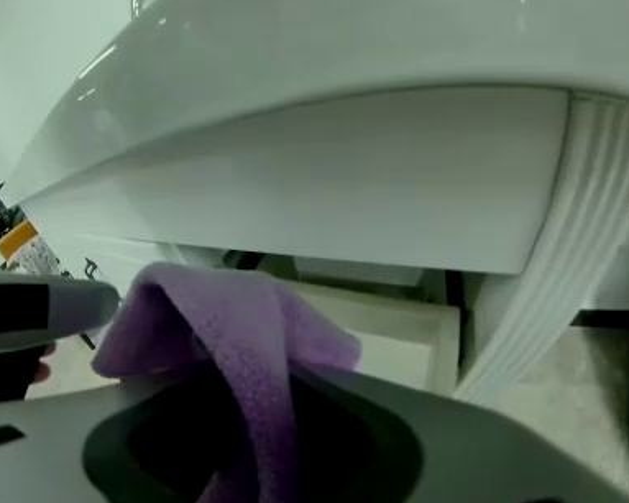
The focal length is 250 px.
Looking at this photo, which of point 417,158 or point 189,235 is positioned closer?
point 417,158

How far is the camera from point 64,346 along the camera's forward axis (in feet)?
2.875

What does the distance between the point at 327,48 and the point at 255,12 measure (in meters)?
0.022

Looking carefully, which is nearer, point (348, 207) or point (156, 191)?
point (348, 207)

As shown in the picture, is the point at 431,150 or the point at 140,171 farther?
the point at 140,171

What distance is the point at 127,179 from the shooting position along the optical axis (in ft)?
0.522

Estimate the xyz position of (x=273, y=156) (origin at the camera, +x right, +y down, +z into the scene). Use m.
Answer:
(-0.019, -0.046, 0.115)

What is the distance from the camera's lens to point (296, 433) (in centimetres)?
8.3

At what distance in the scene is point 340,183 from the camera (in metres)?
0.116

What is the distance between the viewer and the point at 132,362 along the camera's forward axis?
0.090 meters

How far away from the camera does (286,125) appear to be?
10.1 cm

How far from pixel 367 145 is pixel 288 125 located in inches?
1.38

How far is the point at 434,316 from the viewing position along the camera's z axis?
0.198 metres

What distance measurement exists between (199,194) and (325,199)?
0.085m

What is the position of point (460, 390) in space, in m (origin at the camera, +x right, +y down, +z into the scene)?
(0.144, 0.132, 0.216)

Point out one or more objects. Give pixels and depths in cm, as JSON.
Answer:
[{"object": "cloth", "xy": [224, 323], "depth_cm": 8.3}, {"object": "open drawer", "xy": [414, 323], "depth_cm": 21.2}]

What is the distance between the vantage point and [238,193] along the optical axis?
13.8cm

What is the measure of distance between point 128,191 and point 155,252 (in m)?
0.076
